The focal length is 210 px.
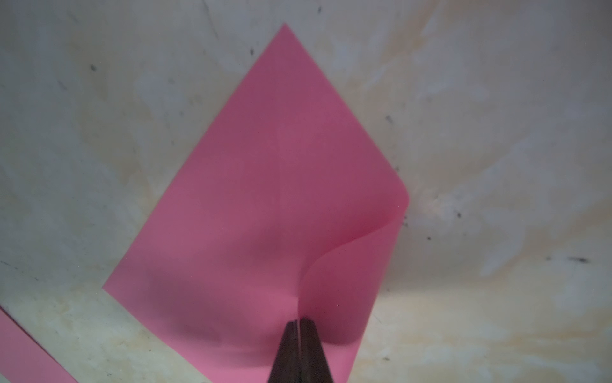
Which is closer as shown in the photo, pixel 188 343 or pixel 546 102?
pixel 546 102

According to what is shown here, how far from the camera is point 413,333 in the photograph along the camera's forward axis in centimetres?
10.0

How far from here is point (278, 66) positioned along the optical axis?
6.8cm

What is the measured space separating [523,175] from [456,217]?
0.02 metres

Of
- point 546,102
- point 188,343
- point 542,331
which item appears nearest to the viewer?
point 546,102

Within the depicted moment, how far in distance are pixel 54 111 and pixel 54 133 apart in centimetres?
1.1

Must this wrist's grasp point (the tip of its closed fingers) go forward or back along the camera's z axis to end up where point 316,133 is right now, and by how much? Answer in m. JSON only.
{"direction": "back", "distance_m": 0.023}

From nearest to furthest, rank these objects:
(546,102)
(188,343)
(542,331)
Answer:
(546,102) < (542,331) < (188,343)

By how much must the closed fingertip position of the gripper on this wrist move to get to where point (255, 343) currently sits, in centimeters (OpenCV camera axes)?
(-2.8, 2.7, 3.1)

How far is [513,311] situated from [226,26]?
142mm

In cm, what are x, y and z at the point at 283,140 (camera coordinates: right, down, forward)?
(-0.6, -2.0, 7.5)

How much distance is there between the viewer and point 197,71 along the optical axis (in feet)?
0.25

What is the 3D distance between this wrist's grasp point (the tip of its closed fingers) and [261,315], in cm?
3.0

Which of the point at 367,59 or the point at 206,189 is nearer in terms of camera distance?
the point at 367,59

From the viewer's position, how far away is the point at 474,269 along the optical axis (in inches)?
3.19

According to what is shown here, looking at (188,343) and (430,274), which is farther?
(188,343)

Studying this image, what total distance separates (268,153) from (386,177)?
0.139ft

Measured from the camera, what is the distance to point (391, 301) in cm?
9.5

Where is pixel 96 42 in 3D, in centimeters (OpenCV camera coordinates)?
(-7.6, -5.5, 7.9)

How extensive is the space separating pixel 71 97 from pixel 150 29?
0.170 ft

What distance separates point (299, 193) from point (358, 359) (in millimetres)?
95

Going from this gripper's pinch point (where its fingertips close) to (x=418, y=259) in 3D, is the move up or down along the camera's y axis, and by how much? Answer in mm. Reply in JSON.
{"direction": "up", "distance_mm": 29}

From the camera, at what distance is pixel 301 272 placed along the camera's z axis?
0.313 feet

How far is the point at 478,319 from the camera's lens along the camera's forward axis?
0.09 m

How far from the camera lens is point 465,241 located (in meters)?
0.08

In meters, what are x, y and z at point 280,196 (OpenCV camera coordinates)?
(-0.008, -0.002, 0.083)

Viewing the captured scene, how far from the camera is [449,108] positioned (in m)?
0.06
